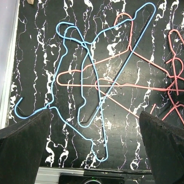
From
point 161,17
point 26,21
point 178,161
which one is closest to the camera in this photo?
point 178,161

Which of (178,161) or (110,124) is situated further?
(110,124)

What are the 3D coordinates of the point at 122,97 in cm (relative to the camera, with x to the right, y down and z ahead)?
(8.8, 1.5, 44.0)

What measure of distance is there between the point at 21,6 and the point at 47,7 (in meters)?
0.07

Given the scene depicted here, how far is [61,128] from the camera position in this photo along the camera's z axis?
42.6 cm

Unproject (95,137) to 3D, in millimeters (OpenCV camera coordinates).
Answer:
(11, 132, 439)

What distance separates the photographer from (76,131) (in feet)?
1.42

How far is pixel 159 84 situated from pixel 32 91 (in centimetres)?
37.0

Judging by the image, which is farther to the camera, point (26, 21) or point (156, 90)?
point (156, 90)

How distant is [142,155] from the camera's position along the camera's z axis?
46.1cm

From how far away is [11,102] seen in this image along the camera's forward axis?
0.41m

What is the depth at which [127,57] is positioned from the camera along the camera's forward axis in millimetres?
434

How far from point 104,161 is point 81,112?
0.17 m

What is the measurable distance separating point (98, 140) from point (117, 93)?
148 mm

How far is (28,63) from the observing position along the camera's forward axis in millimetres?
405

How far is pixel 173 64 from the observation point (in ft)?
1.45

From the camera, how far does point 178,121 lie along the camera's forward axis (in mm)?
466
